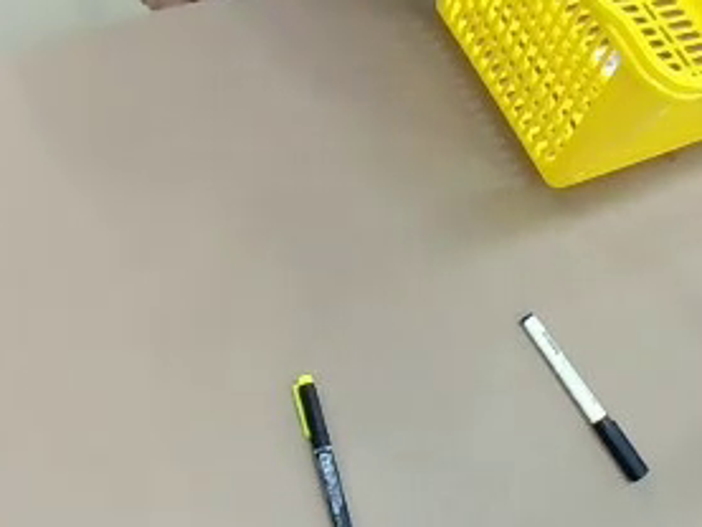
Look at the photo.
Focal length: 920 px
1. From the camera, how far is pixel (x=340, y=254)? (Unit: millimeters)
614 millimeters from the camera.
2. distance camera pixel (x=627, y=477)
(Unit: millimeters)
Estimated at 595 millimeters.
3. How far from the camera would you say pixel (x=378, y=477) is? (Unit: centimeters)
Roughly 55.3 centimeters.
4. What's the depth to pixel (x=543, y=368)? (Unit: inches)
It's 24.2 inches away.
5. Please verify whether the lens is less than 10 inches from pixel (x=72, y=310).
Nope.
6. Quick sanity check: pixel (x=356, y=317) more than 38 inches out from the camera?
Nope.
